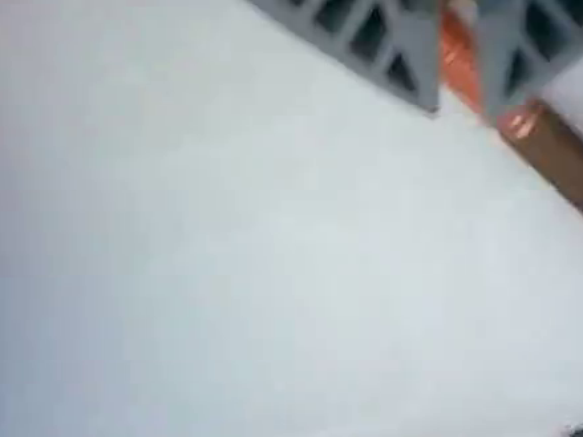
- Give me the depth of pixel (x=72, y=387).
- Approximately 19.1 cm.
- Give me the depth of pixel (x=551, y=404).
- Approximately 19.0 cm.
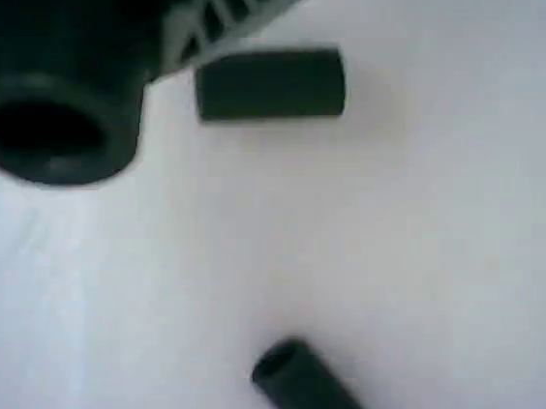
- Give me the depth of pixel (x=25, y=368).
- Approximately 23.3 cm.
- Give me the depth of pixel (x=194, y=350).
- Approximately 23.4 cm.
